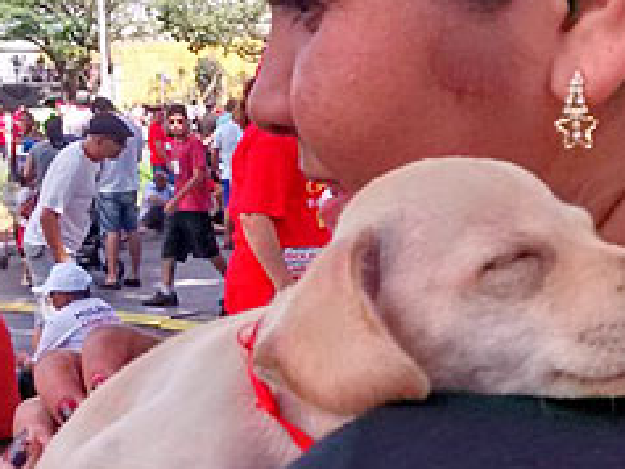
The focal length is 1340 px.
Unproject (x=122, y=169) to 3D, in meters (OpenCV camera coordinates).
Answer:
(-2.23, -0.76, 15.68)

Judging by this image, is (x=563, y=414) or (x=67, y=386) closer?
(x=563, y=414)

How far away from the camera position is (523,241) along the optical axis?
46.7 inches

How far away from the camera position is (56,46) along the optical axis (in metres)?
61.0

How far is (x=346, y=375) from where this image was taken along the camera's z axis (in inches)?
43.2

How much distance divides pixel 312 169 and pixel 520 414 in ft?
1.33

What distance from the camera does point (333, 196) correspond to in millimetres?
1488

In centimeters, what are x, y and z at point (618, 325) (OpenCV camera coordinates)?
(25, 7, 108)

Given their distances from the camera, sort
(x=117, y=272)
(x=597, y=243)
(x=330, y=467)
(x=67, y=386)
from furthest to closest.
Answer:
(x=117, y=272) > (x=67, y=386) > (x=597, y=243) > (x=330, y=467)

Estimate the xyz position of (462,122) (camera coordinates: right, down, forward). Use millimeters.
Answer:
(130, -96, 1159)

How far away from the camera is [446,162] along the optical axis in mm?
1195

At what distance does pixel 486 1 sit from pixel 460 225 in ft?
0.68

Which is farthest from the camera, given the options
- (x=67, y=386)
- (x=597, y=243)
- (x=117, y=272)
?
(x=117, y=272)

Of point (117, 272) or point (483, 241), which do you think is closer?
point (483, 241)

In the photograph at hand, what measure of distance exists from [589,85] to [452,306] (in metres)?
0.24

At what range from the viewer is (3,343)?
335 inches

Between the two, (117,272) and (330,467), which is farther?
(117,272)

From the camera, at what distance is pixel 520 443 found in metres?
0.95

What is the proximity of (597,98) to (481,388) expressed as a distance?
26 centimetres

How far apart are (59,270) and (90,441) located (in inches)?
289

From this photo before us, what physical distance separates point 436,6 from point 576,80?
5.1 inches

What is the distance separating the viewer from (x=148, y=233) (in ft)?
76.1

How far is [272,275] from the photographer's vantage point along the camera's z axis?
6.51 meters
